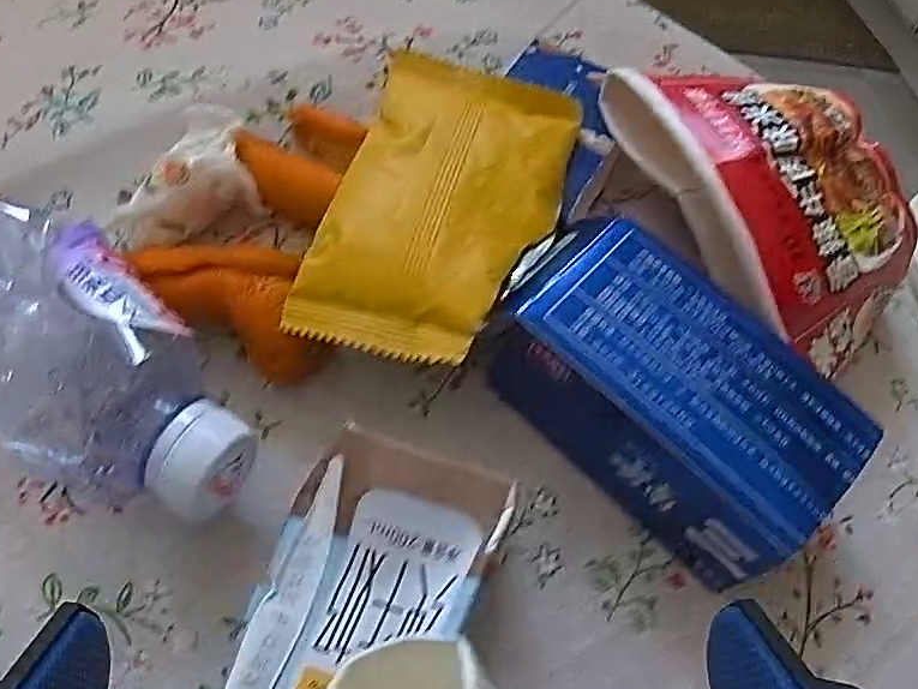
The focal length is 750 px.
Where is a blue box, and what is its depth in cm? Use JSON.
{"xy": [676, 400], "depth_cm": 19.6}
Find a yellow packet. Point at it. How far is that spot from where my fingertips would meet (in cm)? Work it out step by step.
Where the fingertips would meet: pixel (412, 601), depth ≈ 13.1 cm
Yellow packet: pixel (456, 178), depth ≈ 22.8 cm
Ahead = object depth - fingertip depth = 22.8 - 13.1 = 9.7 cm
Right of the fingertips ≈ 1.4 cm
Down from the fingertips ≈ -10.7 cm
Straight-line distance = √(ahead² + right² + down²) = √(9.7² + 1.4² + (-10.7)²) = 14.5 cm
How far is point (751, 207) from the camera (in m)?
0.209
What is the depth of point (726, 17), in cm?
73.4
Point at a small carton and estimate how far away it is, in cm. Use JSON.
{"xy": [383, 557], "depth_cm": 18.8}
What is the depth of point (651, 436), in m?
0.195
